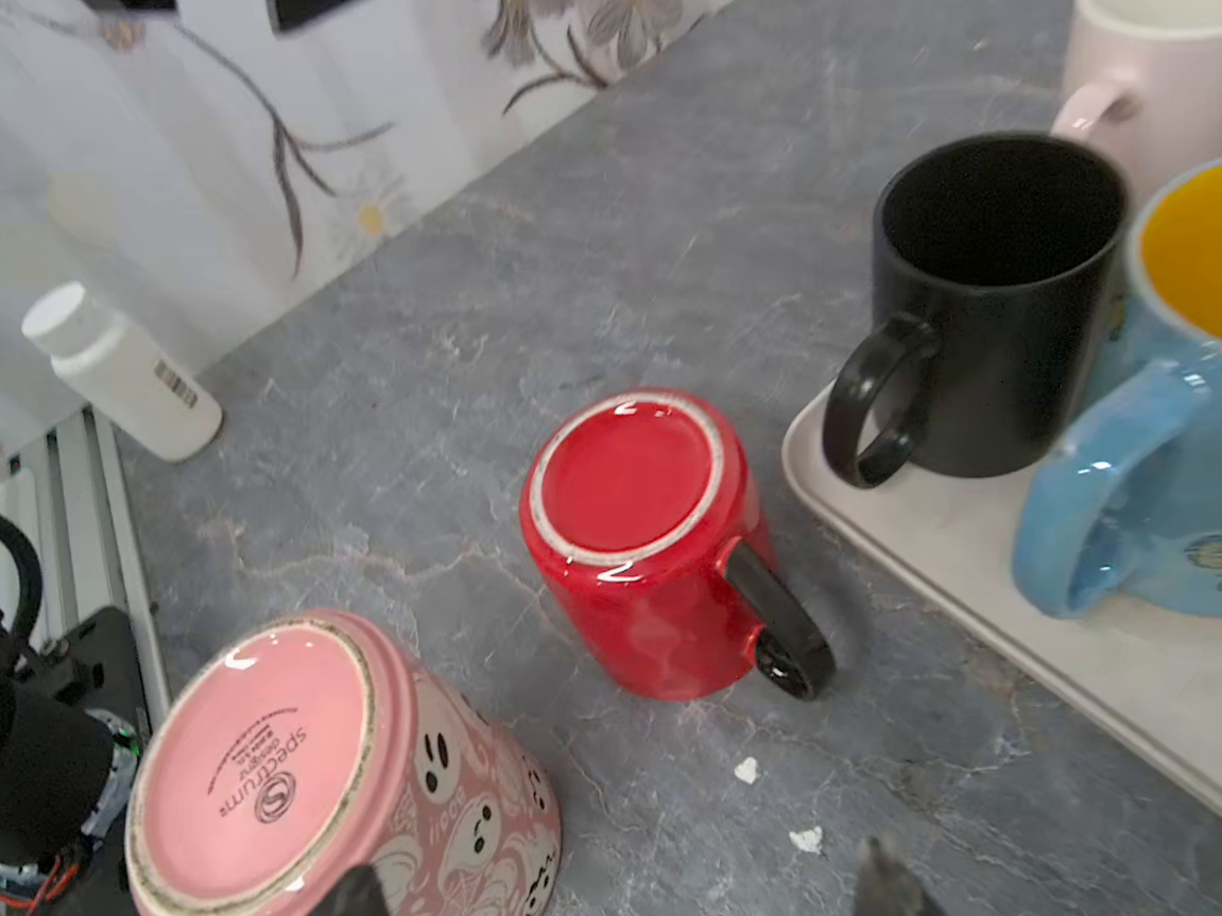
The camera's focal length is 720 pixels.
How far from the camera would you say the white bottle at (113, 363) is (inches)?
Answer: 16.8
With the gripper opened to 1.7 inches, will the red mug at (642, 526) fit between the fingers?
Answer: nope
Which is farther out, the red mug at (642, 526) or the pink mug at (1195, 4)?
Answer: pink mug
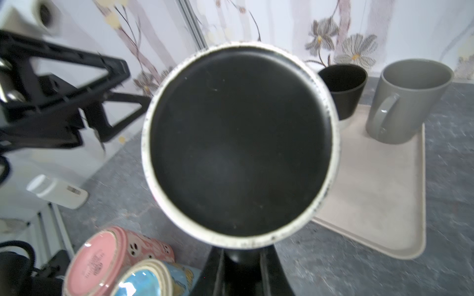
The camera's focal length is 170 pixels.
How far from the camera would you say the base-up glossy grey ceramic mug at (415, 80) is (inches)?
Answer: 10.6
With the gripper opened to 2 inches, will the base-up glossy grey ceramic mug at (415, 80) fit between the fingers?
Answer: nope
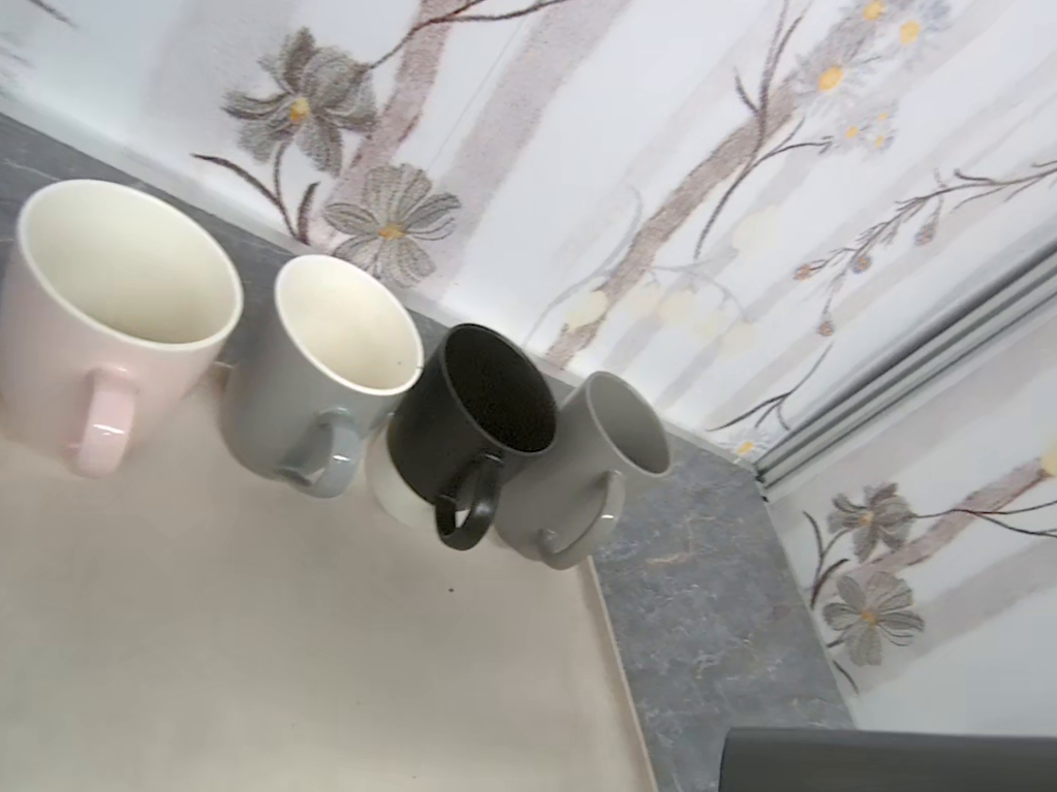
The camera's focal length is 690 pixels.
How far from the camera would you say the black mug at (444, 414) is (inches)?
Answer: 14.6
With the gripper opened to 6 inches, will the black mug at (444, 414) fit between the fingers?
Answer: yep
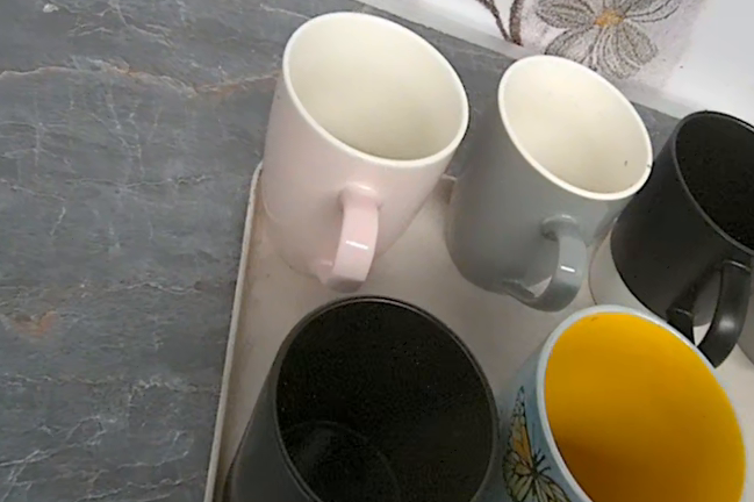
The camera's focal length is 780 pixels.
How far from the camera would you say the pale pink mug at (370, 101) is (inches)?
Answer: 14.2
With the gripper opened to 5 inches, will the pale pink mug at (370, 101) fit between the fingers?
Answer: yep
